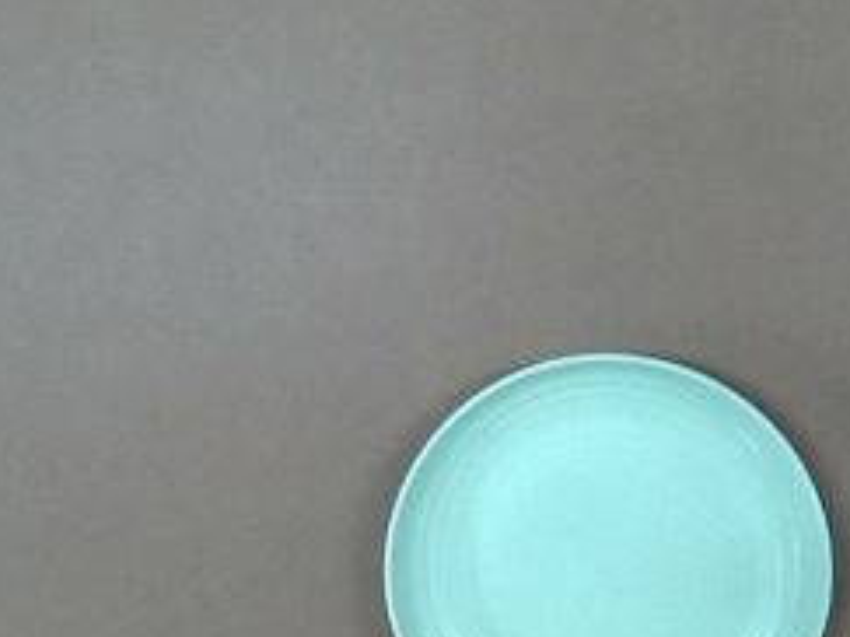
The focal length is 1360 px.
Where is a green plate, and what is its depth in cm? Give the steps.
Position in the image: (610, 572)
Endpoints: (383, 572), (834, 572)
Span in pixels = 834 − 383 = 451 px
Physical span ≈ 20.3 cm
Distance = focal length × physical span ÷ span in pixels = 1360 × 20.3 ÷ 451 = 61.2 cm
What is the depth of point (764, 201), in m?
0.607
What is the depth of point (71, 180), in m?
0.619
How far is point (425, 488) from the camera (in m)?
0.617
